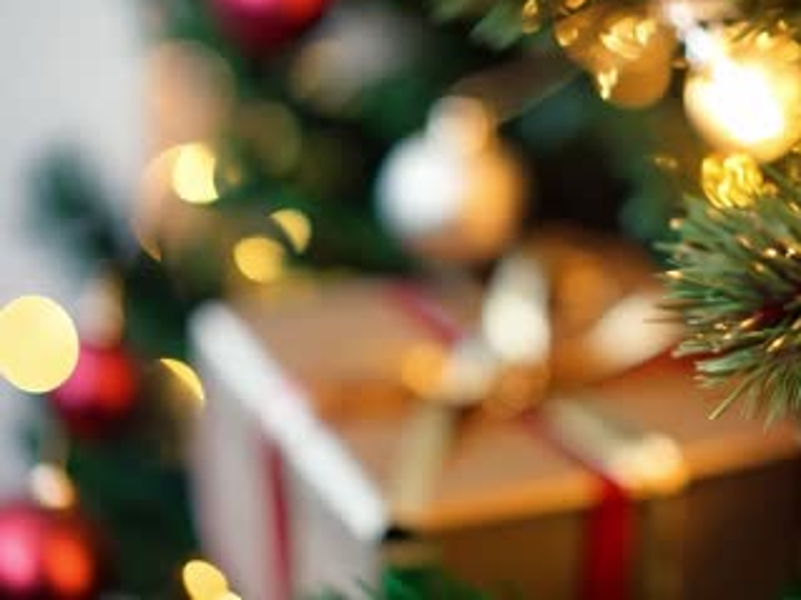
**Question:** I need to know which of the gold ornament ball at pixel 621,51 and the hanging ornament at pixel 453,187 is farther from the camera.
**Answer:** The hanging ornament.

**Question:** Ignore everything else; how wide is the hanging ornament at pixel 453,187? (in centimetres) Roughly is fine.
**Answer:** 7cm.

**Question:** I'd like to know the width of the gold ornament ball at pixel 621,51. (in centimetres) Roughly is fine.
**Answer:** 4cm.

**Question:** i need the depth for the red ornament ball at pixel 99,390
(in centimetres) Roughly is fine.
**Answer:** 114cm.

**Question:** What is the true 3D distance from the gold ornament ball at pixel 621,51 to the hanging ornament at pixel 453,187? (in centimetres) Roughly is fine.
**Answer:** 30cm.

